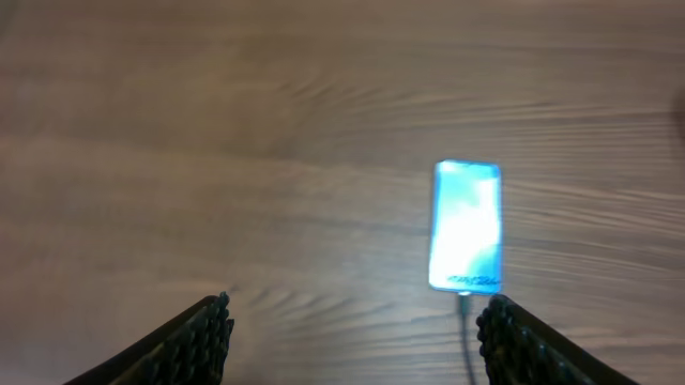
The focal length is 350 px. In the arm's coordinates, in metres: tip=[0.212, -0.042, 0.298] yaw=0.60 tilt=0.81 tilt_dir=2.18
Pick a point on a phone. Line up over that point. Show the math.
Phone: pixel (465, 267)
Where the gripper would land: (344, 320)
Gap right in the image ≈ 0.137 m
Gap up in the image ≈ 0.057 m
Image right, in the arm's axes = (cos(yaw), sin(yaw)) = (cos(0.60), sin(0.60)) = (0.825, 0.565)
Image up, in the arm's axes = (-sin(yaw), cos(yaw)) = (-0.565, 0.825)
Move = gap right × image right + gap up × image up = 0.137 × (0.825, 0.565) + 0.057 × (-0.565, 0.825) = (0.081, 0.124) m
Goal = tip + move = (0.212, -0.042) + (0.081, 0.124) = (0.293, 0.082) m
Length of the move = √(0.081² + 0.124²) = 0.148 m
Lined up already (within 0.02 m)? 0.148 ≥ 0.02, so no
